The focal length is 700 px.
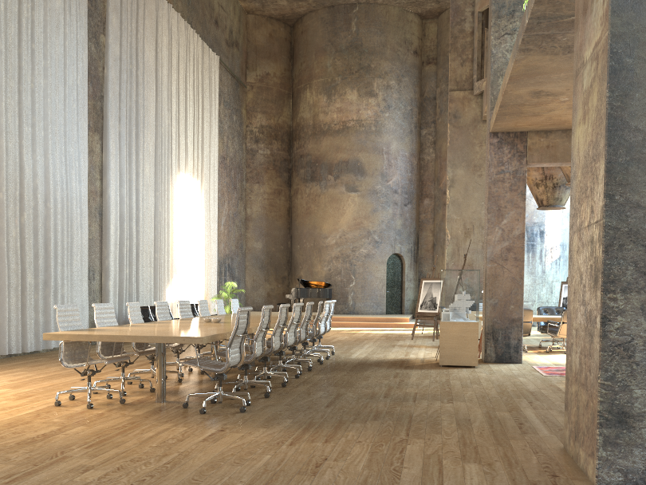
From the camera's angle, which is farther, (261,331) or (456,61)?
(456,61)

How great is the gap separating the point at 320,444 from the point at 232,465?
0.91m

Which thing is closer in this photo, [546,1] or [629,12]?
[629,12]

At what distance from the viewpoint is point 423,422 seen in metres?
6.29

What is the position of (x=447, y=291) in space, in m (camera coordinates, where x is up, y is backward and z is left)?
(-3.60, -51.19, -8.98)

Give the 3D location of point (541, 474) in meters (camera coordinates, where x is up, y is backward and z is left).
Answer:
(-1.52, -4.52, -1.44)

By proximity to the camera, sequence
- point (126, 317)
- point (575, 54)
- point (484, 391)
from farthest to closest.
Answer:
point (126, 317) → point (484, 391) → point (575, 54)

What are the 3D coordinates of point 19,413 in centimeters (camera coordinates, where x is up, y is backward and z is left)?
(-161, -639, 287)

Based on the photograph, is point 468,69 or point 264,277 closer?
point 468,69

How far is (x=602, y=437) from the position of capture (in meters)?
4.25

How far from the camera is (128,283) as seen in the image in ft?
52.9

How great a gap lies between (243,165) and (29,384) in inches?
742

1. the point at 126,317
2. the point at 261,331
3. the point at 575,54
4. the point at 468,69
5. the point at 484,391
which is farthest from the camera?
the point at 468,69

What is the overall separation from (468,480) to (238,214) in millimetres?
22065

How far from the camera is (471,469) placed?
4.60 metres

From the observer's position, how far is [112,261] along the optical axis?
601 inches

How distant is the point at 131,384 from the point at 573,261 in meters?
5.55

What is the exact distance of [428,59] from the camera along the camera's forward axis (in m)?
27.9

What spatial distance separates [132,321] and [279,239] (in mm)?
18974

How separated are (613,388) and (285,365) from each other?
5769 mm

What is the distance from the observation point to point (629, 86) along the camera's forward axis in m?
4.38

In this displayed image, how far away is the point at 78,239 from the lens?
1383cm

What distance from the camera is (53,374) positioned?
30.9 feet
